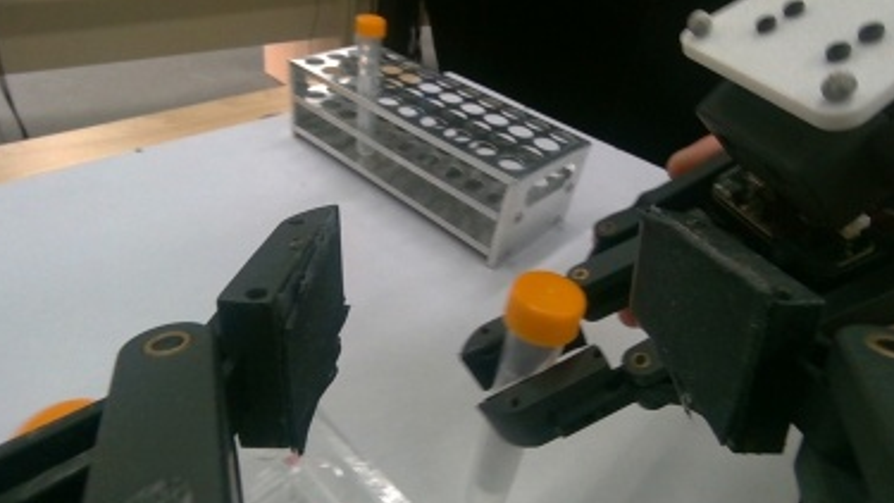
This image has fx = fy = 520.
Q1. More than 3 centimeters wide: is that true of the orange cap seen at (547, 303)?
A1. Nope

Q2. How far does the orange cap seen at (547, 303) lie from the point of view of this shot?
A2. 14.2 centimeters

